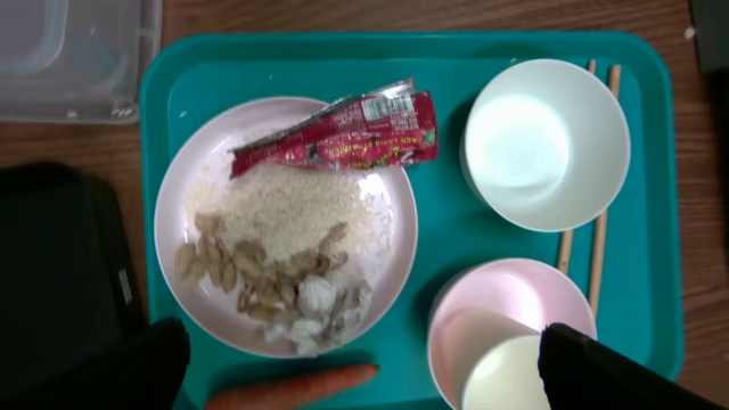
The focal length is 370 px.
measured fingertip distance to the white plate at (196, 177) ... 22 cm
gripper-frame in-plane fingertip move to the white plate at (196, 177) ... left 12 cm, down 3 cm
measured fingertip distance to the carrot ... 21 cm
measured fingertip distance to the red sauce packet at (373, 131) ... 17 cm
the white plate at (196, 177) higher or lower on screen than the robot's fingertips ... higher
